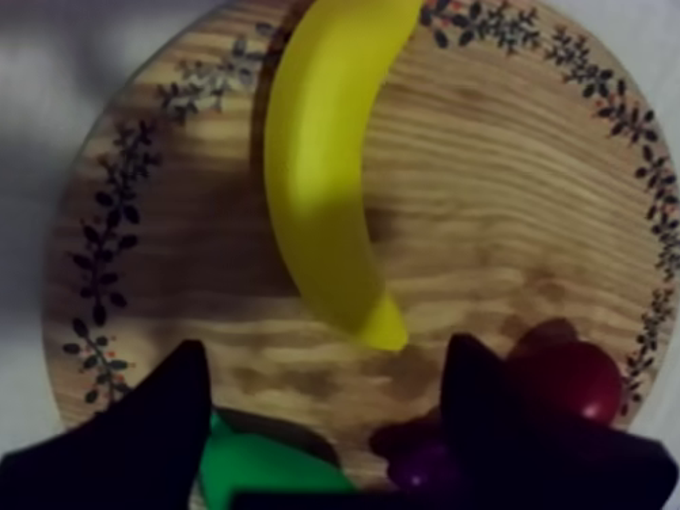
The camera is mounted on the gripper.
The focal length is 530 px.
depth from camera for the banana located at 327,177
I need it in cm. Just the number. 17.4
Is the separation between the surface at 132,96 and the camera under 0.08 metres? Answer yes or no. No.
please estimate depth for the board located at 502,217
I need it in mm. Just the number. 236
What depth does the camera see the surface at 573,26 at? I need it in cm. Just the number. 20.9
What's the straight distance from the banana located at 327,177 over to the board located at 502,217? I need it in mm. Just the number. 101
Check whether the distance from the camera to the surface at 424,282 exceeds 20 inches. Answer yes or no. No.
